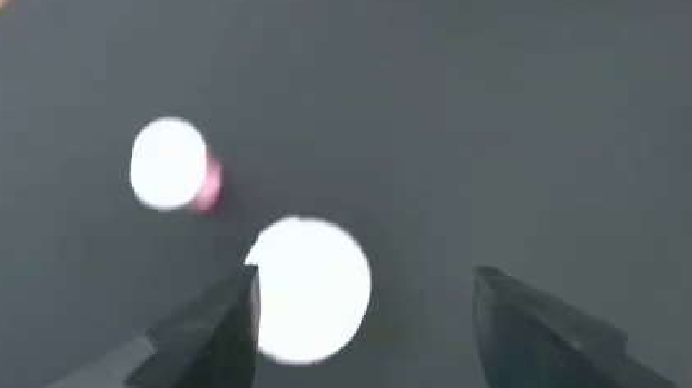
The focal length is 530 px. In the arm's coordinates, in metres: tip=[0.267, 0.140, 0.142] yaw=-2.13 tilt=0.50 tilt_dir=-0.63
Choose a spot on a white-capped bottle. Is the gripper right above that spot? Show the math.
White-capped bottle: at (310, 289)
Where the gripper would land: (340, 281)
Offset right in the image ≈ -0.011 m
Offset up in the image ≈ -0.003 m
Image right, in the arm's axes = (cos(yaw), sin(yaw)) = (cos(-2.13), sin(-2.13)) = (-0.531, -0.848)
Image up, in the arm's axes = (-sin(yaw), cos(yaw)) = (0.848, -0.531)
Move = offset right × image right + offset up × image up = -0.011 × (-0.531, -0.848) + (-0.003) × (0.848, -0.531) = (0.003, 0.011) m
Target = tip + move = (0.267, 0.140) + (0.003, 0.011) = (0.270, 0.151) m
Length of the move = √(0.003² + 0.011²) = 0.011 m
Lined up (within 0.02 m)? 0.011 < 0.02, so yes
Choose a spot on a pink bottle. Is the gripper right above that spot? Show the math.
Pink bottle: at (172, 167)
Where the gripper would land: (340, 281)
Offset right in the image ≈ -0.062 m
Offset up in the image ≈ 0.042 m
Image right, in the arm's axes = (cos(yaw), sin(yaw)) = (cos(-2.13), sin(-2.13)) = (-0.531, -0.848)
Image up, in the arm's axes = (-sin(yaw), cos(yaw)) = (0.848, -0.531)
Move = offset right × image right + offset up × image up = -0.062 × (-0.531, -0.848) + 0.042 × (0.848, -0.531) = (0.069, 0.030) m
Target = tip + move = (0.267, 0.140) + (0.069, 0.030) = (0.336, 0.170) m
Length of the move = √(0.069² + 0.030²) = 0.075 m
Lined up (within 0.02 m)? 0.075 ≥ 0.02, so no
